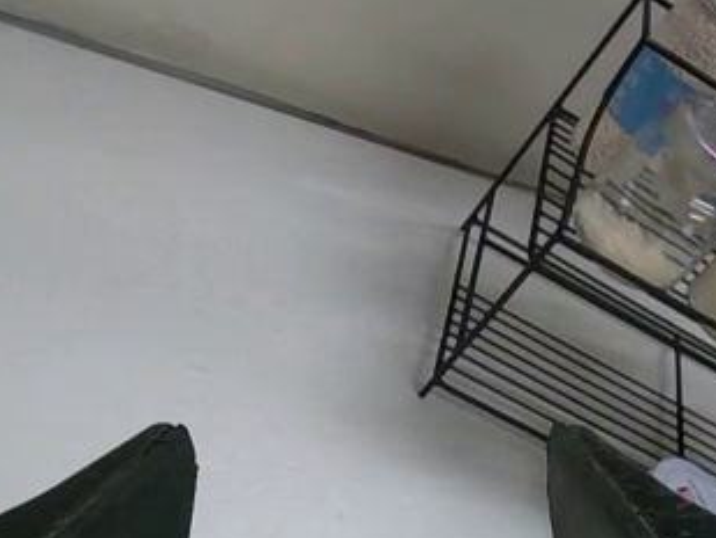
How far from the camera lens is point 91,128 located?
65.6 cm

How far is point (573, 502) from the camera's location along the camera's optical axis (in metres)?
0.120

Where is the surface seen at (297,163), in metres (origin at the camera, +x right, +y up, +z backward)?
(-0.047, 0.082, -0.733)

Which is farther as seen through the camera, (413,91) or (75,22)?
(413,91)

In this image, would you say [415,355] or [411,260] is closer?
[415,355]

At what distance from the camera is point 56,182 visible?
1.994 ft

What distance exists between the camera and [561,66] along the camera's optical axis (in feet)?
2.600

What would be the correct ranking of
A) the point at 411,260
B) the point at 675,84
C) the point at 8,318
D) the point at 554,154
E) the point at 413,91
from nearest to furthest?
the point at 8,318, the point at 675,84, the point at 554,154, the point at 411,260, the point at 413,91

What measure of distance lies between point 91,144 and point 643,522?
60.1 centimetres

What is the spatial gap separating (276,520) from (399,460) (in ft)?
0.330

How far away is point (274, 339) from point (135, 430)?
122mm

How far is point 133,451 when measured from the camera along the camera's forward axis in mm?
129

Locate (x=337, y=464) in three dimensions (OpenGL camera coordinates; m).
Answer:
(-0.013, -0.121, -0.553)

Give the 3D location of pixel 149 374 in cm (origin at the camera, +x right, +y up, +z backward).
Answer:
(-12.3, -6.3, -53.9)

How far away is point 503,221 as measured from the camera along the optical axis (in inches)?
31.65

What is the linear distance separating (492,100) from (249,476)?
43.6 cm

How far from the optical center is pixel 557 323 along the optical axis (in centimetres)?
74.3

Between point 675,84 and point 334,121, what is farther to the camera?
point 334,121

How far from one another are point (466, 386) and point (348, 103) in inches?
11.33

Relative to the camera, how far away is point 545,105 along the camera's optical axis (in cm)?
82.4

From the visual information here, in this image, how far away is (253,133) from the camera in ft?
2.403

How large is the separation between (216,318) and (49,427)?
0.136 metres

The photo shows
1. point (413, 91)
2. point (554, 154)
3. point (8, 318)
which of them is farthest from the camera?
point (413, 91)
